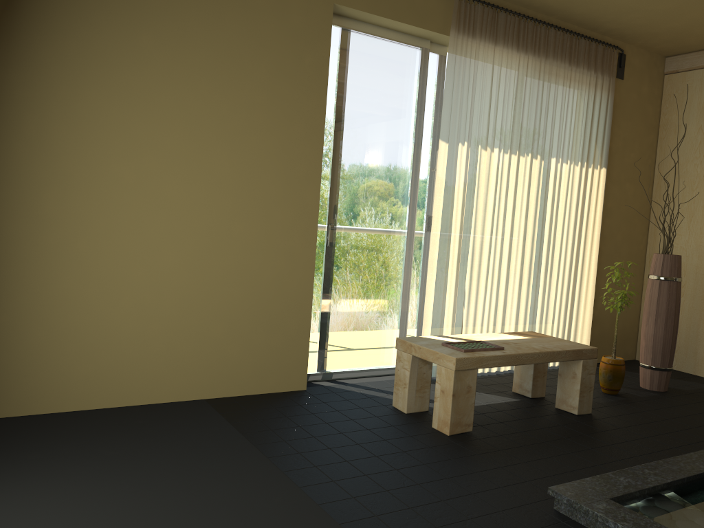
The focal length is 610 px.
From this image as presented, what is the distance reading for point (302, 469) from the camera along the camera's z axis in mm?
2544

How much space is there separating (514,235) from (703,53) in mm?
2335

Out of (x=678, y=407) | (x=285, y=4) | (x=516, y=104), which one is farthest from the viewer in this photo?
(x=516, y=104)

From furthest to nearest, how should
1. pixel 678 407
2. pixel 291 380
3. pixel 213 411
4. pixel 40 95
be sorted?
1. pixel 678 407
2. pixel 291 380
3. pixel 213 411
4. pixel 40 95

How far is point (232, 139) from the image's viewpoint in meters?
3.34

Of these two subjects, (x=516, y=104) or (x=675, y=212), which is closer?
(x=516, y=104)

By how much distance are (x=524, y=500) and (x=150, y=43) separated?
8.96 ft

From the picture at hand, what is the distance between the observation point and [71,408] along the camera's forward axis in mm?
3029

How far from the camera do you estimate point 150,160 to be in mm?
3122

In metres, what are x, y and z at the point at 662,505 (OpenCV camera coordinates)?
(1.23, 1.00, 2.42)

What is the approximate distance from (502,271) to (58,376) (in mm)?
2943

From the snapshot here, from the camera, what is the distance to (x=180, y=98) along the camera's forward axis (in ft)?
10.4

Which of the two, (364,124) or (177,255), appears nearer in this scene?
(177,255)

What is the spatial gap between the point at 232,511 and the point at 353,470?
1.98ft

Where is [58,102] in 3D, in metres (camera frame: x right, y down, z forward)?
(-1.39, -0.72, 2.88)

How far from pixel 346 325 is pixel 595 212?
234 cm

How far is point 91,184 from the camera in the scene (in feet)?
9.81

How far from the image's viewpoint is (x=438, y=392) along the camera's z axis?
3.16 metres

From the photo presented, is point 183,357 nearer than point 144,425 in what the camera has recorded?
No

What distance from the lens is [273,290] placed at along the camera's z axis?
355cm

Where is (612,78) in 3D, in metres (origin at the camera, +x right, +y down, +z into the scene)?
(2.09, -1.42, 4.89)

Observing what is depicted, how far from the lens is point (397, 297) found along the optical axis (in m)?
4.22

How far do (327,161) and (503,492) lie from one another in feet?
7.26
